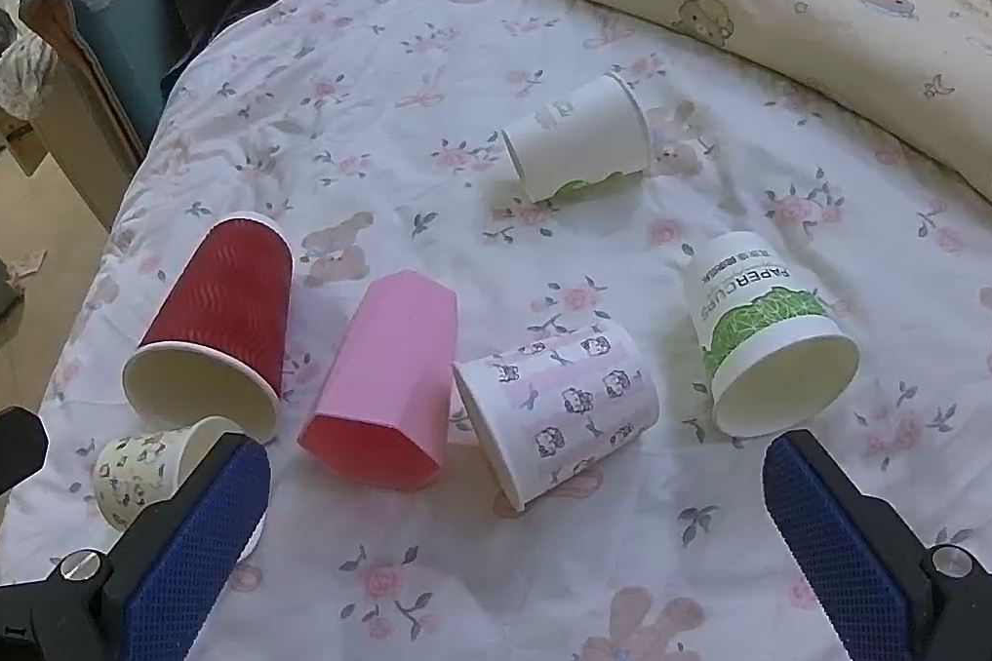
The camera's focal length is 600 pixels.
After turning the image 90 degrees clockwise, is the white cup located at [581, 138] above or below the red cup located at [213, 346]?
Answer: below
If fog creeps into the image from the top edge, which of the red cup located at [213, 346] or the white cup located at [581, 138] is swallowed first?
Answer: the white cup
If you stood behind the camera looking the way it points, which hand would be on the side of the red cup located at [213, 346]: right or left?
Answer: left
